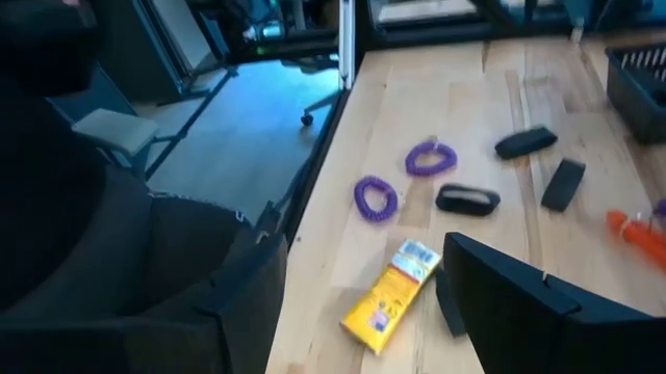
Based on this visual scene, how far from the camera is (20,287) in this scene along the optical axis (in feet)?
1.462

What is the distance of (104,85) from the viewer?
69.52 inches

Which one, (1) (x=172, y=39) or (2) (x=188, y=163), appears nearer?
(2) (x=188, y=163)

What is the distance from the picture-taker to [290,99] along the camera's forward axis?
6.794 ft

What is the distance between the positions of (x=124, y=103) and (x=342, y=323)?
6.911ft

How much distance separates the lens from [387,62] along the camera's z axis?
21.43 inches

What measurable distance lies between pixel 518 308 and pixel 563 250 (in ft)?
0.844

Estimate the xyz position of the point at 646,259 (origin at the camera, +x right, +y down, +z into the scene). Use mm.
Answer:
(237, 56, 259)

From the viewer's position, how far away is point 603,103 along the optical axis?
0.379 m

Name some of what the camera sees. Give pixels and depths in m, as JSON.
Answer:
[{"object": "black clip", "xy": [467, 199], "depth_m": 0.316}, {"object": "yellow box", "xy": [393, 296], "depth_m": 0.267}]

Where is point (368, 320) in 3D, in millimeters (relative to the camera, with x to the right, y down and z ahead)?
(22, 103, 258)

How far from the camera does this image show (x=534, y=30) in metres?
0.492

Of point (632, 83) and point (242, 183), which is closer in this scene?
point (632, 83)

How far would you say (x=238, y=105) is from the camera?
2.176 m

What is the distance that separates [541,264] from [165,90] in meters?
2.681

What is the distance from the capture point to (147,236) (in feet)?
2.058

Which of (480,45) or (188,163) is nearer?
(480,45)
